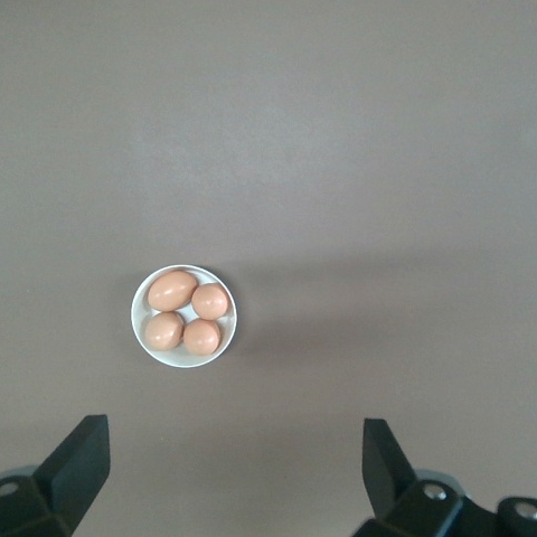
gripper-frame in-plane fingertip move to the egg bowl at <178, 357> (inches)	left by 3.6, down by 3.2
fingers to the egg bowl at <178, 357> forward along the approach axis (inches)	13.1
